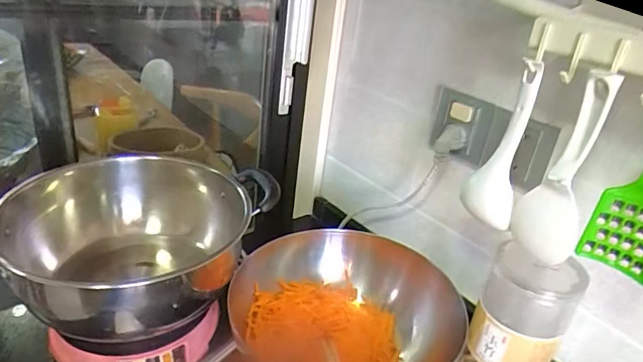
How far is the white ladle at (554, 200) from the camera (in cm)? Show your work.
Opposite edges: (591, 69), (536, 258)
Actual span ≈ 19.0 cm
Span in the image = sqrt((591 - 536)^2 + (258 - 69)^2) = 197 px
Focal length ≈ 460 px
Depth = focal length * actual span / span in the image = 460 * 19.0 / 197 = 44.4 cm
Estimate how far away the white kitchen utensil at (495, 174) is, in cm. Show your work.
Opposite edges: (525, 58), (487, 224)
Actual span ≈ 18.3 cm
Span in the image = sqrt((525 - 487)^2 + (224 - 58)^2) = 170 px
Depth = focal length * actual span / span in the image = 460 * 18.3 / 170 = 49.5 cm
